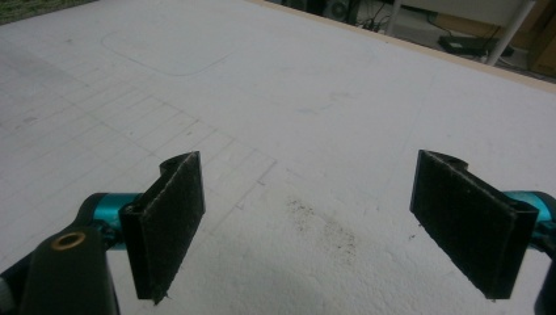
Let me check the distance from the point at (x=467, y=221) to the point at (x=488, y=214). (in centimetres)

0.8 cm

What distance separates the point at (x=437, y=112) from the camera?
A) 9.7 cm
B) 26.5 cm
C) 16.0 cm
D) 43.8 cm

B

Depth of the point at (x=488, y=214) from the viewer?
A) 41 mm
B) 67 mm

B

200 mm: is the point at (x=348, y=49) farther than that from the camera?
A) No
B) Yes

B

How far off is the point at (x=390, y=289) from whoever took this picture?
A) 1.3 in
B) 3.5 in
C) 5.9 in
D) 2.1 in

C

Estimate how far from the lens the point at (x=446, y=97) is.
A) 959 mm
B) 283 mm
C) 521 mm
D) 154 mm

B

